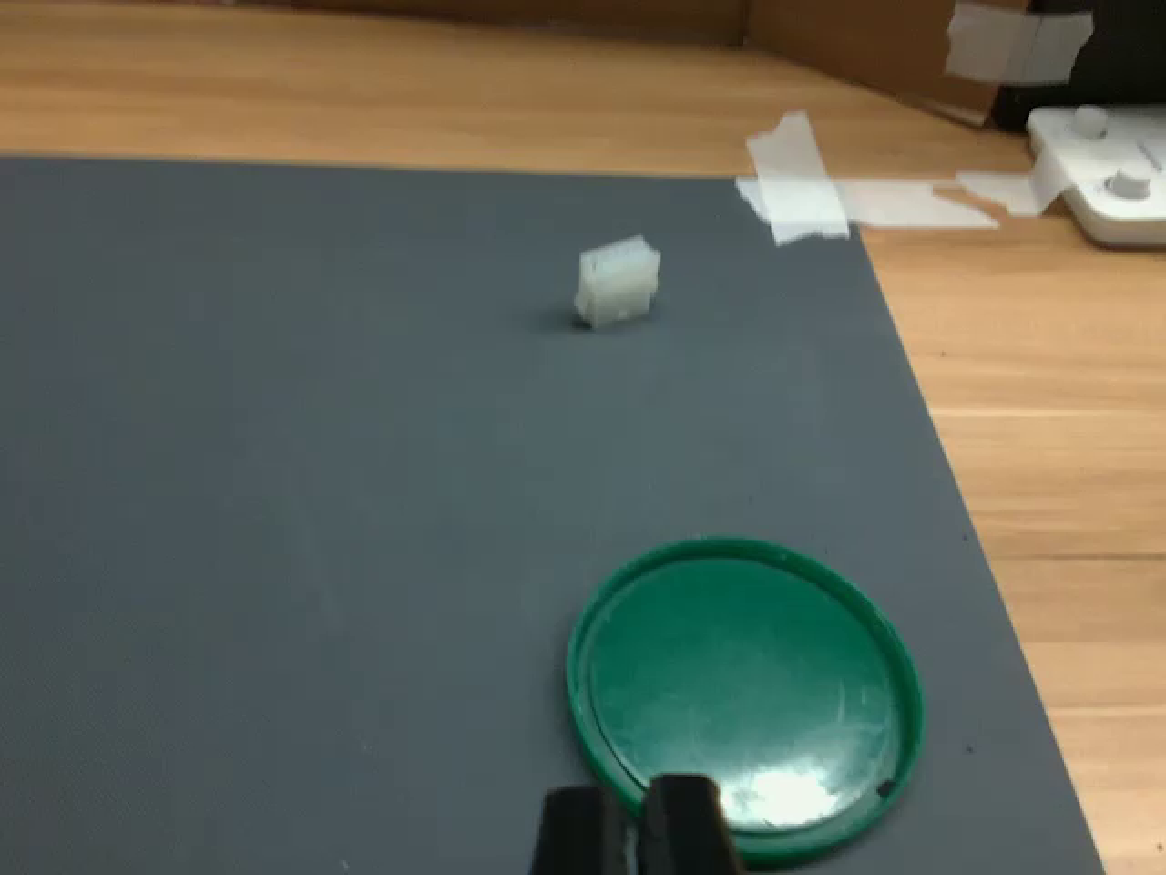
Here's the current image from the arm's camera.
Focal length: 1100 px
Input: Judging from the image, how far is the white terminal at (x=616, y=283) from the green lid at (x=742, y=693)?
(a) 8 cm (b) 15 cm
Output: b
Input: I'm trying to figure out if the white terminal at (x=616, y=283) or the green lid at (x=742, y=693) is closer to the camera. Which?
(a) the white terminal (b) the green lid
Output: b
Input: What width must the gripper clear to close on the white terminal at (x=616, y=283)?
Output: 3 cm
